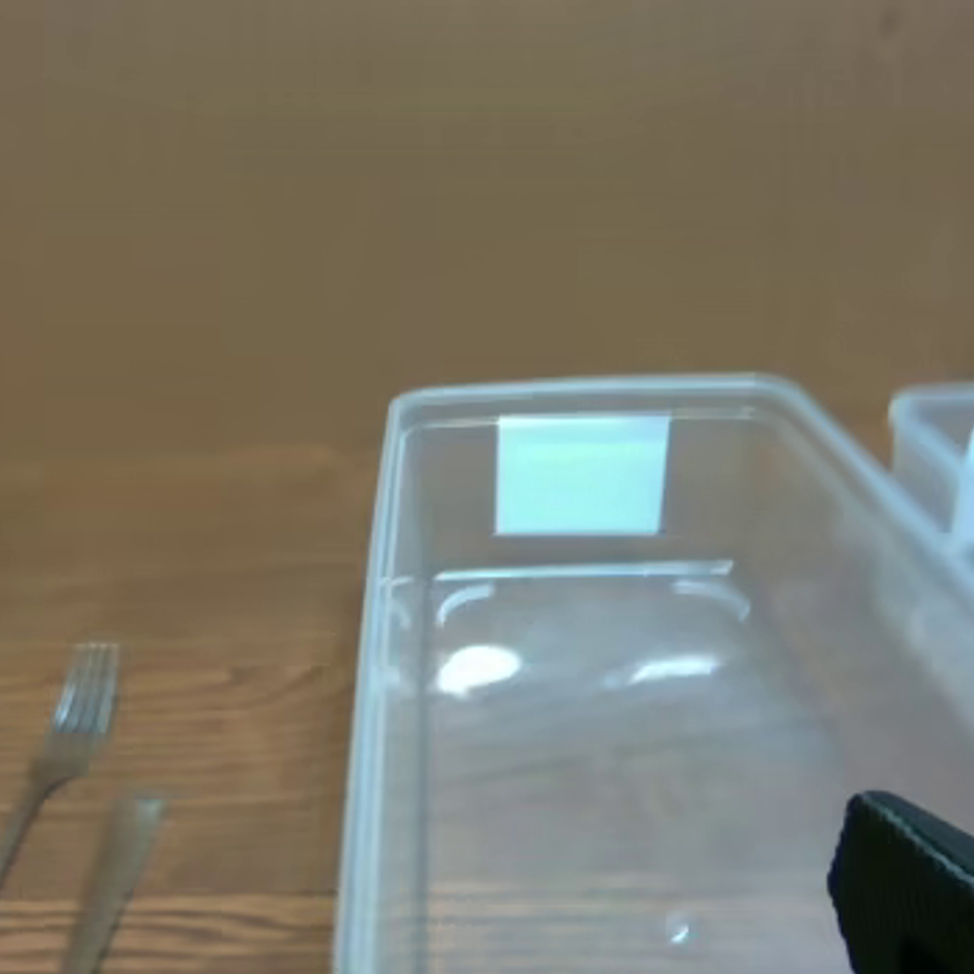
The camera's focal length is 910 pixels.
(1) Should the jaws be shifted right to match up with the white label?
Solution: yes
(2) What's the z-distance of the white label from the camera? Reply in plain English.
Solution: Relative to the camera, the white label sits at a depth of 43.5 centimetres.
